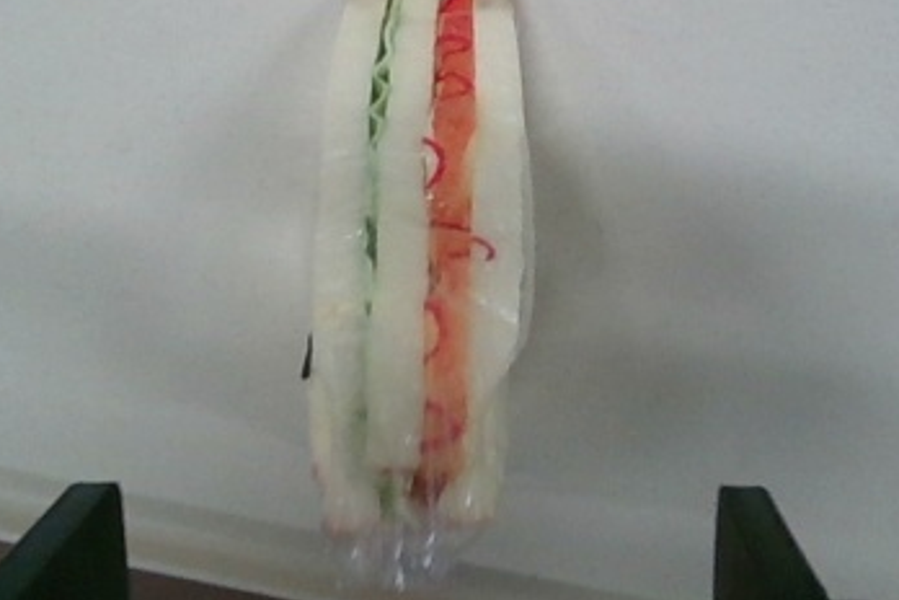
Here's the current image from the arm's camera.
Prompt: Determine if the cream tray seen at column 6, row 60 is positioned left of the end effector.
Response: yes

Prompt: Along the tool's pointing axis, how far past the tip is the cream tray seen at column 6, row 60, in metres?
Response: Close to 0.140m.

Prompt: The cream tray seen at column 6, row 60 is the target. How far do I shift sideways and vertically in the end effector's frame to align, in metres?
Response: Go 0.131m left and 0.065m up.

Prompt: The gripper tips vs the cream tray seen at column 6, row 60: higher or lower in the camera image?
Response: The gripper tips are lower in the camera image.

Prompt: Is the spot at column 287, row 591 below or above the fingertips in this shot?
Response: The spot at column 287, row 591 appears below the fingertips in the shot.

